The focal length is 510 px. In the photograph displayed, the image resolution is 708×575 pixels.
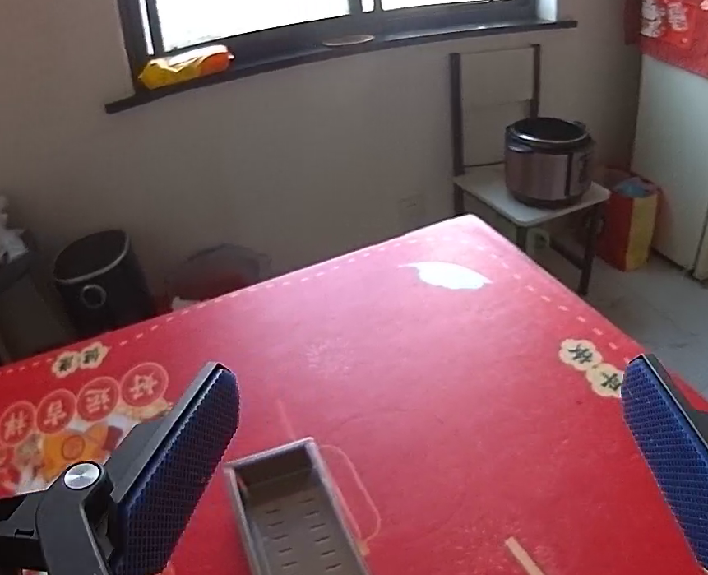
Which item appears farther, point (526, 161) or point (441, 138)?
point (441, 138)

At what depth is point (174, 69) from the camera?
1188 mm

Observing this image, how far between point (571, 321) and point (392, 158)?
3.504 feet

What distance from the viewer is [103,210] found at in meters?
1.309

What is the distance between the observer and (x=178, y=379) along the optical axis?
0.647m

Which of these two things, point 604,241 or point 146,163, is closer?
point 146,163

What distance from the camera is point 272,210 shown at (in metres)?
1.514

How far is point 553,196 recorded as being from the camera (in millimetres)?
1392

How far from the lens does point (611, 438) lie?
478 mm

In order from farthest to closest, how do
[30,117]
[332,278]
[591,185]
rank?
[591,185], [30,117], [332,278]

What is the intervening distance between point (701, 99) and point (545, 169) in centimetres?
69.8

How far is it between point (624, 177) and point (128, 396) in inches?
75.12

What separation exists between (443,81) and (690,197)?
40.02 inches

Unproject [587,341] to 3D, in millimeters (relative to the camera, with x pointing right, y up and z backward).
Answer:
(293, -74, -597)

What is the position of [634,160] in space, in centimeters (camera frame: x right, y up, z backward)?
(112.3, 49.7, -177.9)

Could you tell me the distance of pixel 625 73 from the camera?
1718 millimetres

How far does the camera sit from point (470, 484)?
1.552ft

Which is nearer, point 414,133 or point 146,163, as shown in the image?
point 146,163

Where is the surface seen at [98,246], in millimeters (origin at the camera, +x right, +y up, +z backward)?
(-696, 93, -1252)

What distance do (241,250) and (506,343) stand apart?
3.363ft

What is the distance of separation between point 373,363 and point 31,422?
1.618 feet

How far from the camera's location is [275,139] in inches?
55.19

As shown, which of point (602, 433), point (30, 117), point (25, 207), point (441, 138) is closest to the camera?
point (602, 433)
